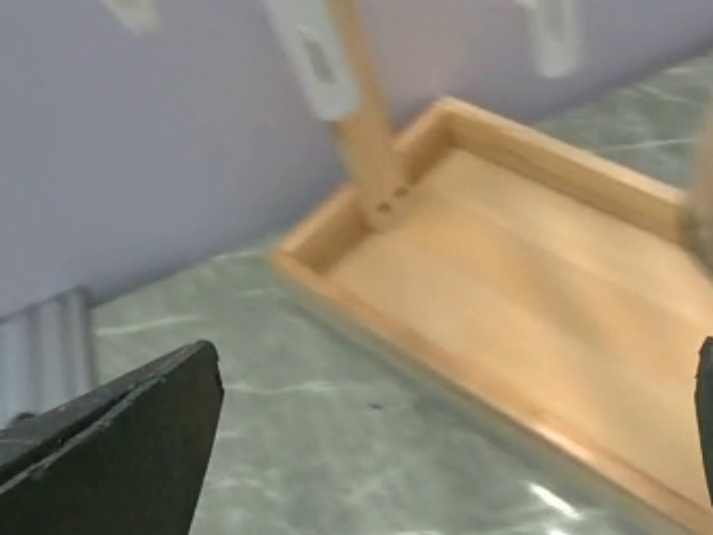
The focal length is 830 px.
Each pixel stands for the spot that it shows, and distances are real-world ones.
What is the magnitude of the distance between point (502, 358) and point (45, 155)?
40.8cm

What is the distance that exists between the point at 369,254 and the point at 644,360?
0.858 feet

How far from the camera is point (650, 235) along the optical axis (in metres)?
0.671

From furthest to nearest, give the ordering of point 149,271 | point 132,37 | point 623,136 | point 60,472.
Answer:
point 149,271 → point 623,136 → point 132,37 → point 60,472

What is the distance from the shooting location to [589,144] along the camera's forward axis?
764 millimetres

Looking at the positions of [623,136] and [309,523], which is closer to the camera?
[309,523]

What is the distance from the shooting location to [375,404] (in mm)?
653

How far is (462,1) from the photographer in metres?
0.720

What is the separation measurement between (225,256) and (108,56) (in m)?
0.211

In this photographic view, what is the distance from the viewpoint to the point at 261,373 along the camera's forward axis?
0.705 metres

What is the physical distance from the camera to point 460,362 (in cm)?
59.3

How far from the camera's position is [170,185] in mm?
775

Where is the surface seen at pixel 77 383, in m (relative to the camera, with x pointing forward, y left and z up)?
(0.750, 0.235, -0.099)

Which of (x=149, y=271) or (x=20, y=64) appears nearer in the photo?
(x=20, y=64)

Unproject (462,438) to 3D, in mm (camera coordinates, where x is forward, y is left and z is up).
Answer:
(613, -79, -127)

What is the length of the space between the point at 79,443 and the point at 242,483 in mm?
559

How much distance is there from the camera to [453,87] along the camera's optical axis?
78.0 centimetres

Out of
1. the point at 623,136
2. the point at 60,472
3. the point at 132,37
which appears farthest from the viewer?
the point at 623,136

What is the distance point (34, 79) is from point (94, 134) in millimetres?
64

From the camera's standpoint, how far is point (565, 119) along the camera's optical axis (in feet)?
2.609

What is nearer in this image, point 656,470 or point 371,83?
point 656,470

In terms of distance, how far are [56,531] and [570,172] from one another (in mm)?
650

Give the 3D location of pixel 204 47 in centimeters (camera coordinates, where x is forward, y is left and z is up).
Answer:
(69.4, 12.1, 17.8)
